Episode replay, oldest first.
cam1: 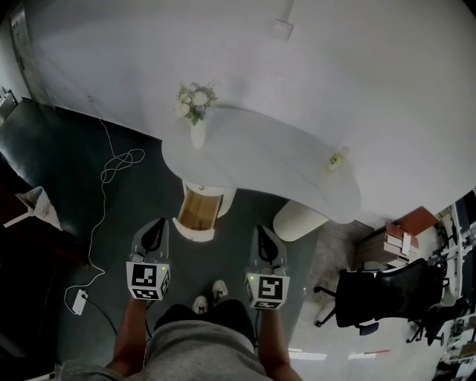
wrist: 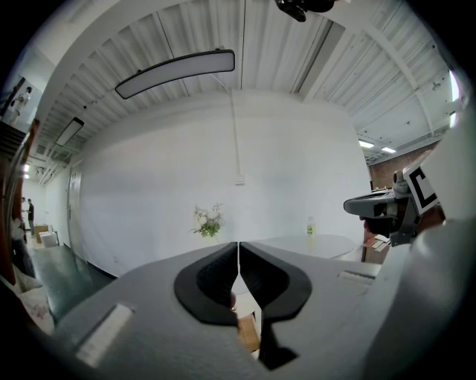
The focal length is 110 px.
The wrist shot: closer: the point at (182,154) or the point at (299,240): The point at (299,240).
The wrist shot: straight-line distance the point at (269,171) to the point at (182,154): 0.907 m.
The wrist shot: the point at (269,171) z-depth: 1.070 m.
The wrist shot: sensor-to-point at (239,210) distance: 1.024 m.
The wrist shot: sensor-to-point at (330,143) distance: 1.125 m.
